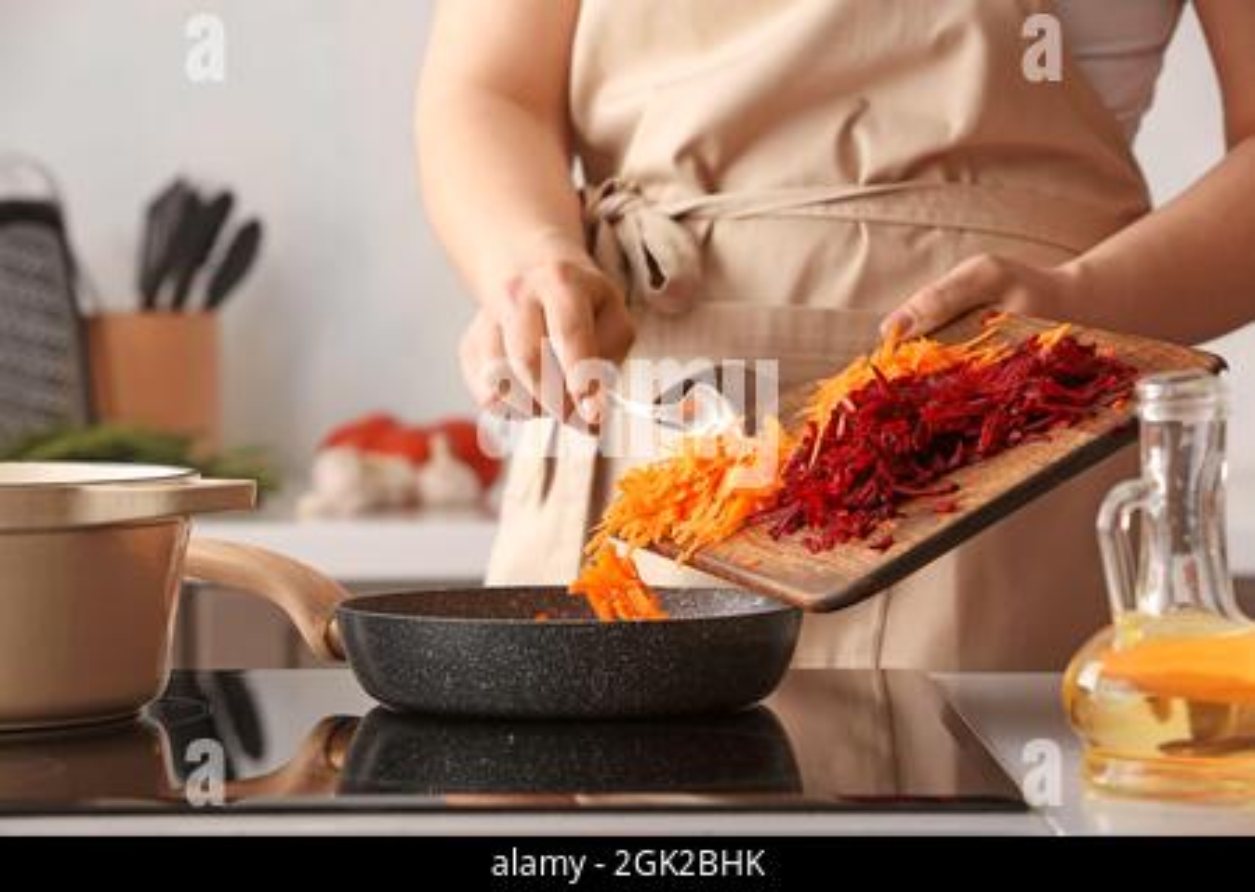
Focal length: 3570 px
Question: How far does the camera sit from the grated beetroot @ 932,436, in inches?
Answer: 69.7 inches.

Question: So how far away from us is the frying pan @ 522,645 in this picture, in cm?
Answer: 162.1 centimeters.

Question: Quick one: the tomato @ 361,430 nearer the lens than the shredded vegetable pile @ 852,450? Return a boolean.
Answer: False

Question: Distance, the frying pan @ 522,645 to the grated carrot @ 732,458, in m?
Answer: 0.270 meters.

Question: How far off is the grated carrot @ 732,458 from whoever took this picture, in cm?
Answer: 185.6 centimeters.

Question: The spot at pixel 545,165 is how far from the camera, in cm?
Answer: 224.0 centimeters.

